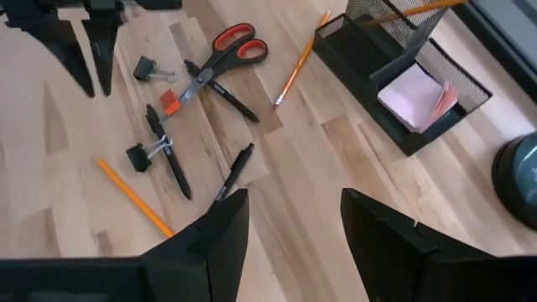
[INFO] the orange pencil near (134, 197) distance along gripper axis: 192 mm
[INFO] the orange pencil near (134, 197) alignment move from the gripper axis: 180 mm to the left / 112 mm down
